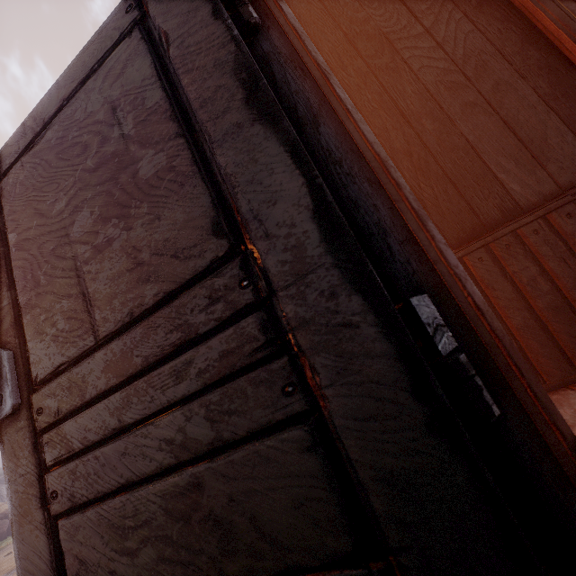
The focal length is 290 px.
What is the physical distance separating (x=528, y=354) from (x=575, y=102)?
1.39 m

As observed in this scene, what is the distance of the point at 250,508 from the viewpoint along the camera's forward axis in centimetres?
73

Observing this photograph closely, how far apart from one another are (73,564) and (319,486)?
97 centimetres

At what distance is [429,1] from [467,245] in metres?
1.69

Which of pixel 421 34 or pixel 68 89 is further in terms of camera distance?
pixel 421 34

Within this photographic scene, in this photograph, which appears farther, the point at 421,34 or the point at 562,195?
the point at 421,34

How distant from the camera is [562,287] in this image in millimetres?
1480

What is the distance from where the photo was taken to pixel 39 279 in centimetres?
120

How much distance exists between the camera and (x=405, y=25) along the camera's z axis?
198 cm

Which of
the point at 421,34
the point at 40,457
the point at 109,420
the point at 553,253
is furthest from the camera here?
the point at 421,34

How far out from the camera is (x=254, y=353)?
77 cm

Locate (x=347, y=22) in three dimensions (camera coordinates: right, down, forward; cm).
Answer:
(45, -199, 215)

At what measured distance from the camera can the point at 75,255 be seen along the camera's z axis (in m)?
1.12

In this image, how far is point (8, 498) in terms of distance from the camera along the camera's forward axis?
3.75 feet

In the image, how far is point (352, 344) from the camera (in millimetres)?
665

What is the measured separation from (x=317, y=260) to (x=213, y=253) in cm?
32

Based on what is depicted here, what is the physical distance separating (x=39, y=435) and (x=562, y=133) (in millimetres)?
2877

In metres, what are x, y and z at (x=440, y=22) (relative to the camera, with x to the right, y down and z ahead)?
(1.00, -1.73, 1.88)

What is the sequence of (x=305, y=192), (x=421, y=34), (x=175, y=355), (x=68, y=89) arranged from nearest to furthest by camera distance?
(x=305, y=192)
(x=175, y=355)
(x=68, y=89)
(x=421, y=34)

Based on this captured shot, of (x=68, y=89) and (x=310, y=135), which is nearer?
(x=310, y=135)

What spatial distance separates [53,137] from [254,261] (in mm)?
1201

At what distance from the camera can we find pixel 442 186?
5.86 feet

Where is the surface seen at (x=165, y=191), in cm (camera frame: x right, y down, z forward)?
(-41, -32, 96)
